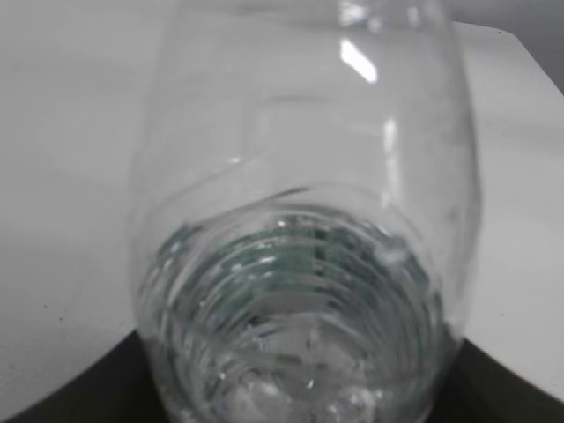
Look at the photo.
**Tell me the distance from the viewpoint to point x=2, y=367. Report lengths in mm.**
approx. 136mm

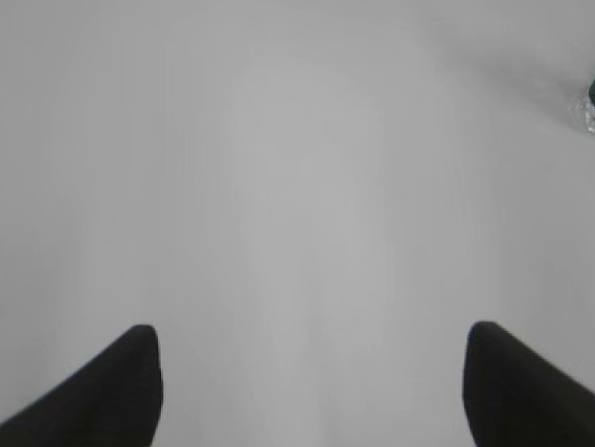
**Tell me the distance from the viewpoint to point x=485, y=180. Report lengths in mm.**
approx. 391mm

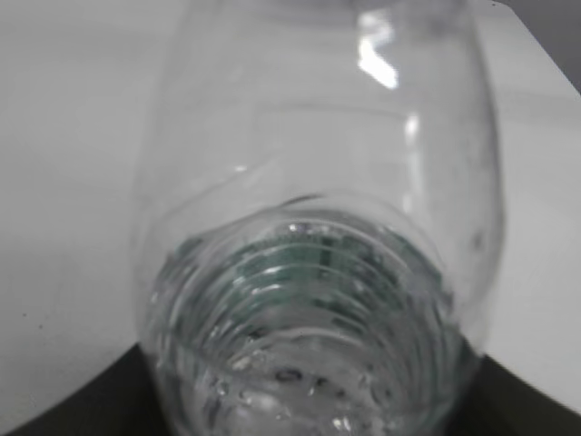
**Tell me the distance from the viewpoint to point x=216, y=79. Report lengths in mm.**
approx. 298mm

